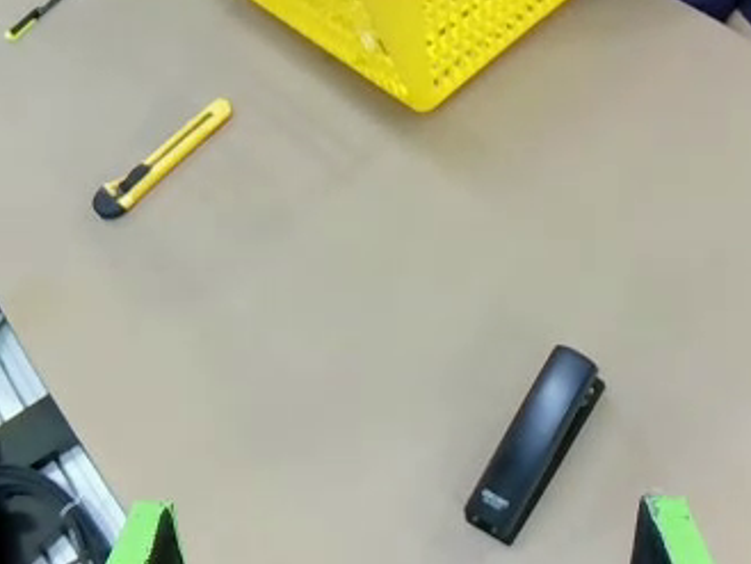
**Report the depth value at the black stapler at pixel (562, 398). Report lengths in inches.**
18.2 inches

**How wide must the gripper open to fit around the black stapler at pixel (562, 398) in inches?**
1.4 inches

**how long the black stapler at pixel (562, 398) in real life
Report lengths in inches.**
4.6 inches

